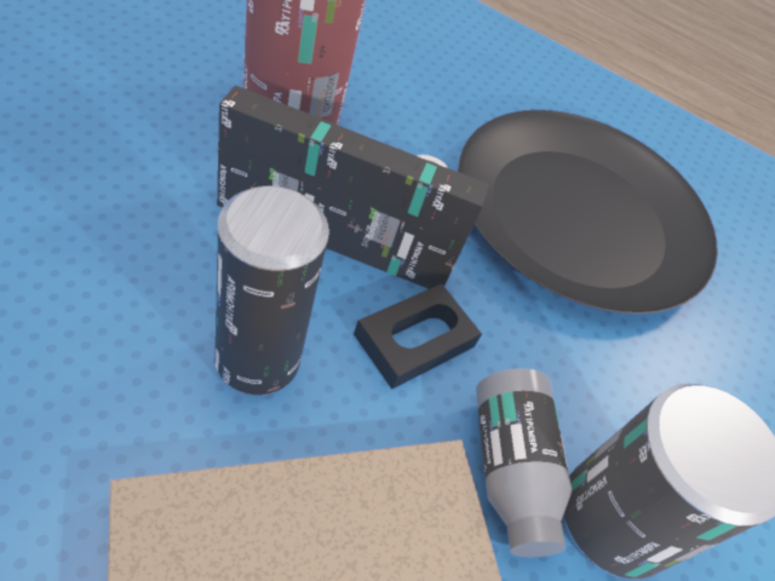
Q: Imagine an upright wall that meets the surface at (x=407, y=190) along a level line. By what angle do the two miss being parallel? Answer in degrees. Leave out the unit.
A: 0
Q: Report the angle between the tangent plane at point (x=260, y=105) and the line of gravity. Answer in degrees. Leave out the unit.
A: 90
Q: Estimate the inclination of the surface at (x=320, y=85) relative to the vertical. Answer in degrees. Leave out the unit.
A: 1
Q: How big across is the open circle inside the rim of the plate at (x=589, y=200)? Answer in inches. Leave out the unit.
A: 9
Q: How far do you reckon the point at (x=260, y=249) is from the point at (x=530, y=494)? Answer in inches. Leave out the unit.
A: 8
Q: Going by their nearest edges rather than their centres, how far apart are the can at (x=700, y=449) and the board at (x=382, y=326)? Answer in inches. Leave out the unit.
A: 4
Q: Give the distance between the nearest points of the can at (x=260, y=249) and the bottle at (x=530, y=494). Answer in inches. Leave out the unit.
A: 4
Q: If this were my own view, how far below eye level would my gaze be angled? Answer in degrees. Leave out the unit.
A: 51
